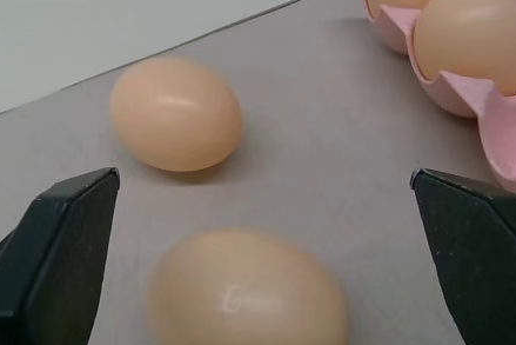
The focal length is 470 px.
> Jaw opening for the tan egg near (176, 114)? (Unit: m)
0.045 m
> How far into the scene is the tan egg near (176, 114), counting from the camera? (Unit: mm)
150 mm
